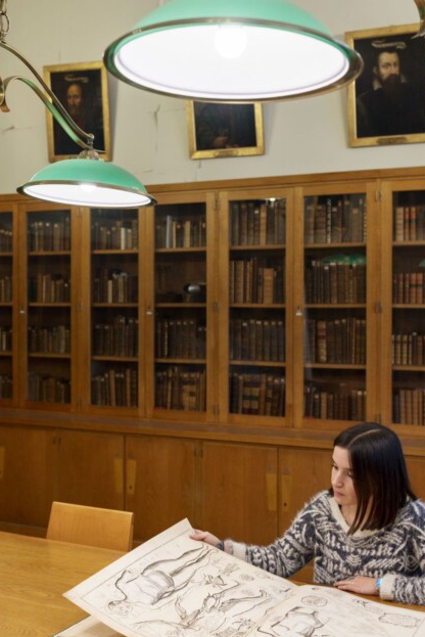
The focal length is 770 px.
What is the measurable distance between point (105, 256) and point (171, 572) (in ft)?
10.2

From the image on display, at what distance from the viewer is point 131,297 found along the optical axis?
466 cm

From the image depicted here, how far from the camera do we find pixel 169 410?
4537 mm

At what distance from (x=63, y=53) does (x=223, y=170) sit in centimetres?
140

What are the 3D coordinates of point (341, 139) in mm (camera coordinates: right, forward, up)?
(708, 4213, 979)

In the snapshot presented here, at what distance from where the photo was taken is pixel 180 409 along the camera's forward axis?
4505 mm

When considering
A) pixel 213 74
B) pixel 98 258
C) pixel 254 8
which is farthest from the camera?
pixel 98 258

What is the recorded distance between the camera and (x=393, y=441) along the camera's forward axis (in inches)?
83.5

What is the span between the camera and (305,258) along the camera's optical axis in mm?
4223

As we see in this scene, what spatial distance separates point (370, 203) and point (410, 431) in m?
1.21

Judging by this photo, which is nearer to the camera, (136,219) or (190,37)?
(190,37)

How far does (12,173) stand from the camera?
5.14 meters

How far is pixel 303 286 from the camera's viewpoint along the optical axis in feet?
13.9

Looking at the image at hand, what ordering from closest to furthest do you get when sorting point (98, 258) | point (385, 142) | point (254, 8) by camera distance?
point (254, 8) < point (385, 142) < point (98, 258)

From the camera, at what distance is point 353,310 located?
412cm

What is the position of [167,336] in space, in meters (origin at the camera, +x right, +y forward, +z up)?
(-0.27, 4.56, -0.11)

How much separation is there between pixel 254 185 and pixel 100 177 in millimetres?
2197

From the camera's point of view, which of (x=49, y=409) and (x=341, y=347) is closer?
(x=341, y=347)

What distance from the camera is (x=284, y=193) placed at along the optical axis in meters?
4.28

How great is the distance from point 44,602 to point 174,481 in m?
2.44

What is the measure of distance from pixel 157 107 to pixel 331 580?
10.9 ft

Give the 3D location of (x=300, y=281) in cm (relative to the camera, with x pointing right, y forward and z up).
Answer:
(49, 422, 20)

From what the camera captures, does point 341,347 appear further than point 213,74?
Yes
